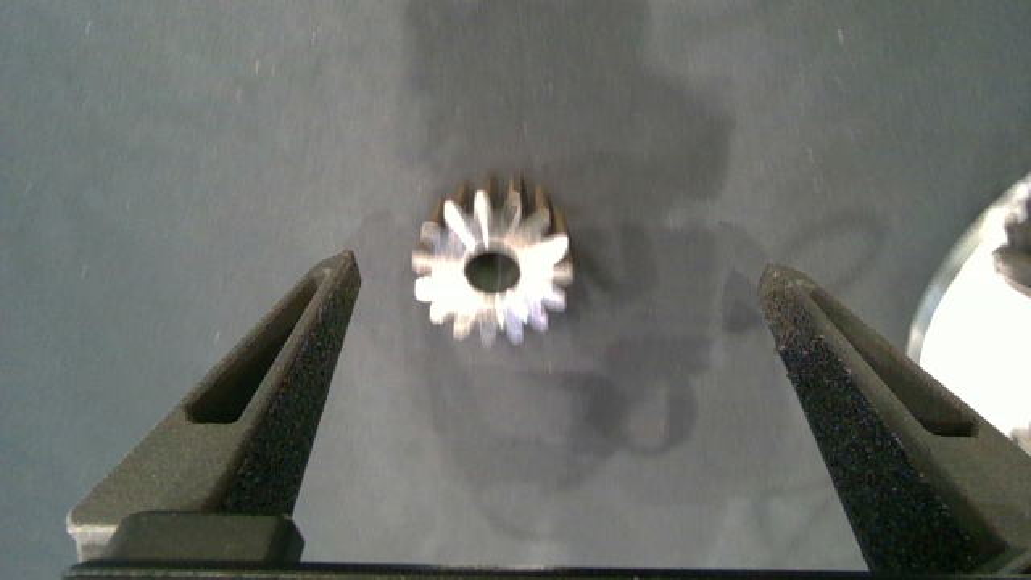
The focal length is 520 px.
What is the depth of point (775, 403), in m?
0.191
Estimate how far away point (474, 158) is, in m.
0.153
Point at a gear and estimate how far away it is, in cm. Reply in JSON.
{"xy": [492, 263], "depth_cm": 14.5}
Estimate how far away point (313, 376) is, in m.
0.097
